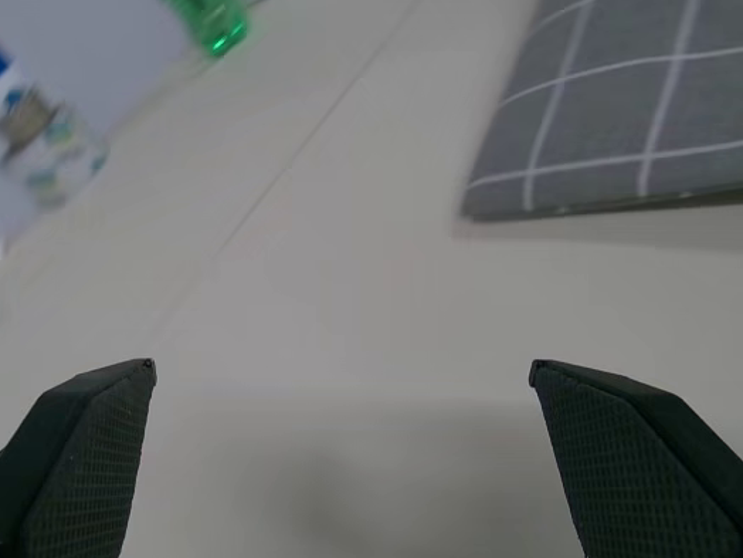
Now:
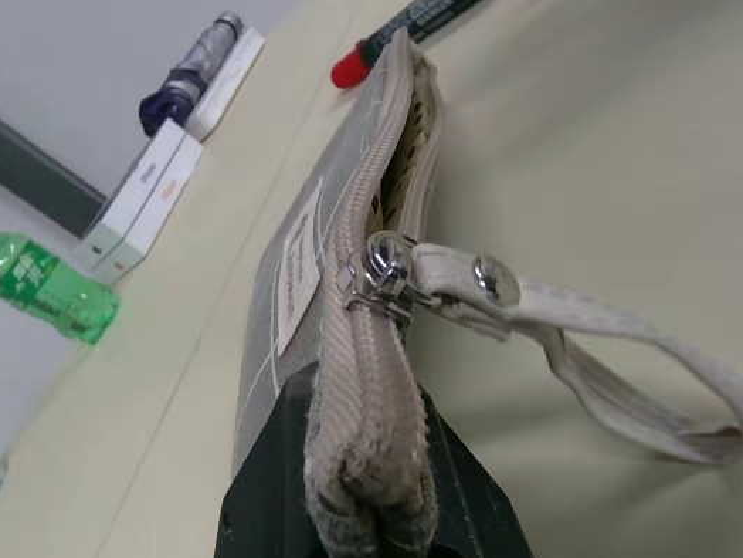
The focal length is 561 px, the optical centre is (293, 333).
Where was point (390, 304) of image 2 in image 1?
moved
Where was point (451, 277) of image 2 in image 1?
out of view
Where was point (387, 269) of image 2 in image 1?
out of view
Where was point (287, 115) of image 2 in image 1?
out of view
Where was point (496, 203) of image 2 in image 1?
out of view
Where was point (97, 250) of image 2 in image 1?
out of view
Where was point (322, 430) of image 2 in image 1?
out of view
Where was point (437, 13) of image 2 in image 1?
out of view
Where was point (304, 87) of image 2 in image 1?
out of view
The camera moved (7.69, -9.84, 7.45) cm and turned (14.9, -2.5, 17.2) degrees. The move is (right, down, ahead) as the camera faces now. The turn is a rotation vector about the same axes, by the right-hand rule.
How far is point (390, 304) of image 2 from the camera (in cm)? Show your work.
Same point in image 1: it moved, so can't triangulate
Depth ≈ 7.1 cm
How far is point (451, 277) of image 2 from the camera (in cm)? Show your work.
Same point in image 1: out of view, so can't triangulate
Depth ≈ 6.8 cm
